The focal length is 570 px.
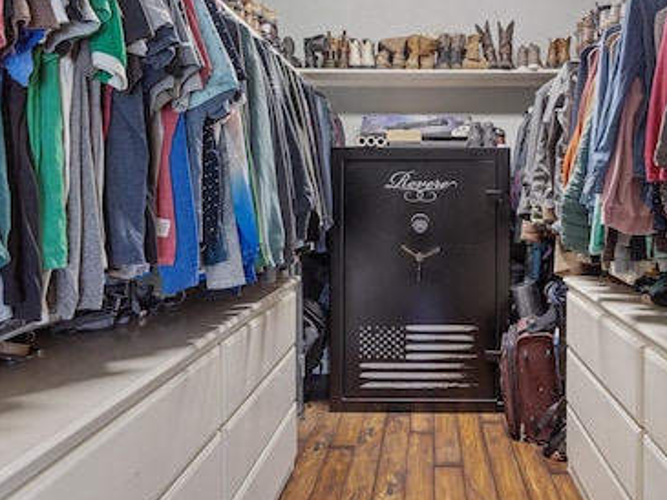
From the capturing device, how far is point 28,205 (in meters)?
0.87

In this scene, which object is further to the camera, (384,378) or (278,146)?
(384,378)

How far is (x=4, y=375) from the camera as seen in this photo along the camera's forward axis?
1188 mm

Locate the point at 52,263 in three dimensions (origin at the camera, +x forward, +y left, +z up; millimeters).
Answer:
(908, 403, -15)

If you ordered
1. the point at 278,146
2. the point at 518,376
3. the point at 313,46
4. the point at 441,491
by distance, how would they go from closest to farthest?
the point at 278,146
the point at 441,491
the point at 518,376
the point at 313,46

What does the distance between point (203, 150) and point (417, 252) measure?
1.77 metres

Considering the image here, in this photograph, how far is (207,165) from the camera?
1384 mm

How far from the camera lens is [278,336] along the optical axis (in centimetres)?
212

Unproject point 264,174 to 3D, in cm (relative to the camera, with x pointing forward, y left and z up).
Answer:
(160, 18, 21)

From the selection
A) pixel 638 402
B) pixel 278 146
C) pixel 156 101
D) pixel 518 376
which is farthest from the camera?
pixel 518 376

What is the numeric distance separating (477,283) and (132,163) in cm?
217

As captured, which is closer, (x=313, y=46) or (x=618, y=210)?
(x=618, y=210)

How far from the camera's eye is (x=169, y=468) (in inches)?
48.8

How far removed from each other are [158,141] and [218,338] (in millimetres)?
567

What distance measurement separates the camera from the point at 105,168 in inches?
42.0

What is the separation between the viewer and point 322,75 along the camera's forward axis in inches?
126

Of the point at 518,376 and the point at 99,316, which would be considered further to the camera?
the point at 518,376

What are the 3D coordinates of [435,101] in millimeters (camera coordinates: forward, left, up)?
(3413, -643, 933)

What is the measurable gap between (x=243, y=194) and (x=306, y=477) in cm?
138

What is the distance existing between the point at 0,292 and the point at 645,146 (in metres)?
1.29

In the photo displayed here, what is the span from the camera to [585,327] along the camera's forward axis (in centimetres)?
192

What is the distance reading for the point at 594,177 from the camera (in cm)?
141

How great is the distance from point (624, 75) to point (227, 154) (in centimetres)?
103
